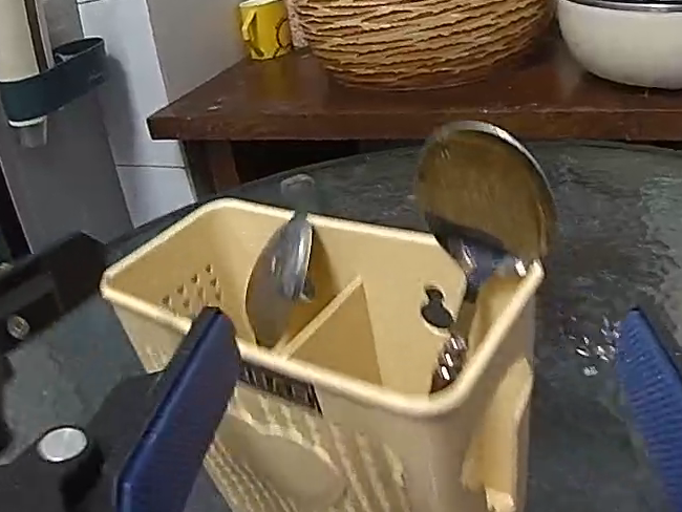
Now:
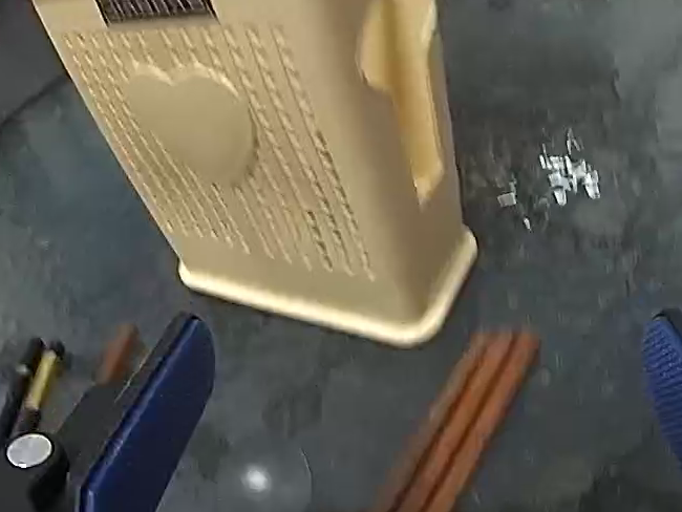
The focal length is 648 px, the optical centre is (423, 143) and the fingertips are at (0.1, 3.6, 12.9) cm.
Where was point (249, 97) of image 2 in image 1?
[346, 471]
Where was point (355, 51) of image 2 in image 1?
[460, 468]
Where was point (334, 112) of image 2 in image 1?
[432, 509]
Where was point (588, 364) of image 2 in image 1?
out of view
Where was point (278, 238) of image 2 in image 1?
out of view
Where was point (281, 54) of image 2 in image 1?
[387, 457]
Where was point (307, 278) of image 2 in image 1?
out of view
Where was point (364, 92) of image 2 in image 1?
[463, 494]
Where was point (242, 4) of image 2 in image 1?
[354, 419]
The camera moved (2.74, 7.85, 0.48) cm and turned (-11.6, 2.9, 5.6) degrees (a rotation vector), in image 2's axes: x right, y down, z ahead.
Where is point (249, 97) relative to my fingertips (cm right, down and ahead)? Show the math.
Match in image 1: (346, 471)
Lens distortion: too large to triangulate
Depth ~ 18.9 cm
Right of the camera = (x - centre x) * depth / focal length = (249 - 423) * 18.9 / 648 = -5.1 cm
Down from the camera = (y - centre y) * depth / focal length = (97 - 143) * 18.9 / 648 = -1.3 cm
Offset = (right, down, depth) - fingertips = (-5.1, -1.3, 18.9) - (0.1, 3.6, 12.9) = (-5.2, -4.9, 6.0) cm
Is that point where the fingertips would close? no
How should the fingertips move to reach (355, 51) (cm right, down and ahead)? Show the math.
Match in image 1: (460, 468)
Lens distortion: too large to triangulate
Depth ~ 17.4 cm
Right of the camera = (x - centre x) * depth / focal length = (355 - 423) * 17.4 / 648 = -1.8 cm
Down from the camera = (y - centre y) * depth / focal length = (51 - 143) * 17.4 / 648 = -2.5 cm
Offset = (right, down, depth) - fingertips = (-1.8, -2.5, 17.4) - (0.1, 3.6, 12.9) = (-1.9, -6.1, 4.5) cm
Is that point where the fingertips would close? no
